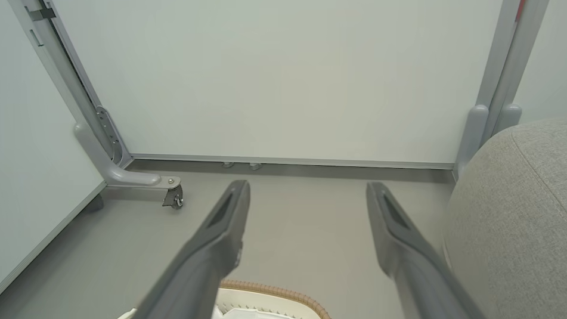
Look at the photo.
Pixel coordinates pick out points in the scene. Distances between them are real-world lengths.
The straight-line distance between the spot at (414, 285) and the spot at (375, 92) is 625 millimeters.
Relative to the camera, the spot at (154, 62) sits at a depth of 717 millimeters.
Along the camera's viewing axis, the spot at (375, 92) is 642 millimeters out.
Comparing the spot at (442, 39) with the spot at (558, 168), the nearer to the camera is the spot at (558, 168).
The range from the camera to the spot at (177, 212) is 793 millimeters.
